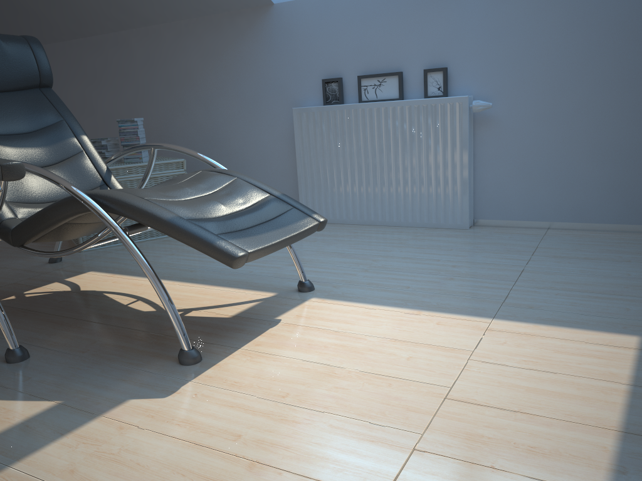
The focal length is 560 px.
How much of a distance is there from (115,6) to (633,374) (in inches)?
164

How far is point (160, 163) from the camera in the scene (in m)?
3.66

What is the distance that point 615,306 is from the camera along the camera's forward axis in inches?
80.5

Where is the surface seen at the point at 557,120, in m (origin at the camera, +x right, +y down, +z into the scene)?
(1.34, -0.68, 3.14)

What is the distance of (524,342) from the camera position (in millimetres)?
1798

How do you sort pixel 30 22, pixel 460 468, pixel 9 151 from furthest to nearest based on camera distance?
pixel 30 22 > pixel 9 151 > pixel 460 468

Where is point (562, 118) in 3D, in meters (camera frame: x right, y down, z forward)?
(1.36, -0.69, 3.13)

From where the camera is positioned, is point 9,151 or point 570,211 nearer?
point 9,151

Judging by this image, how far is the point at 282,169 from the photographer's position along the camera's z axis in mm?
4098

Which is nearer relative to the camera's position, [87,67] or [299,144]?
[299,144]

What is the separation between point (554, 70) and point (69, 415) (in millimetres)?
2905

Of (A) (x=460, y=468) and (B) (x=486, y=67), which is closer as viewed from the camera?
(A) (x=460, y=468)

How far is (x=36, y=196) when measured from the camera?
2471 mm

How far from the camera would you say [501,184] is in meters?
3.37

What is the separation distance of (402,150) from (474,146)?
437 mm

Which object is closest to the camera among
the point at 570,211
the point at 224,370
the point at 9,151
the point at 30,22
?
the point at 224,370

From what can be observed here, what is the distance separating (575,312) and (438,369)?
687mm

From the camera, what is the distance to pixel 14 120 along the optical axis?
8.65 feet

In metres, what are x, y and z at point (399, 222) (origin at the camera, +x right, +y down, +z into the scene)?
(0.51, -0.12, 3.61)

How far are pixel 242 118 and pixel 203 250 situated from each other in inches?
102

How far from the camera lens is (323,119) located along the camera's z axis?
3705 mm

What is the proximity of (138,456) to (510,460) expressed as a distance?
0.86 metres

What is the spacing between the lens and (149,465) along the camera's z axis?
4.22ft
